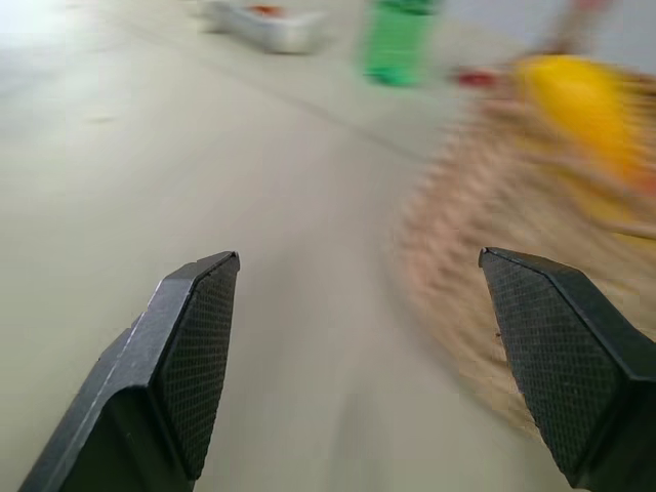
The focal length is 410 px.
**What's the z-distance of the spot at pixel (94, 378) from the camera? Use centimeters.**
approximately 5.9 centimeters

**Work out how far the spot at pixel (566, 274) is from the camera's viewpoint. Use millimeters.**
approximately 77 millimeters

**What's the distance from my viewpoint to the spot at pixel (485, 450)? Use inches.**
approximately 6.2 inches

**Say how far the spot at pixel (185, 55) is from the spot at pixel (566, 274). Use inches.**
approximately 15.6 inches

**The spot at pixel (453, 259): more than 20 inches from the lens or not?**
no

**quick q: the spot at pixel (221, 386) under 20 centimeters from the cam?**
yes

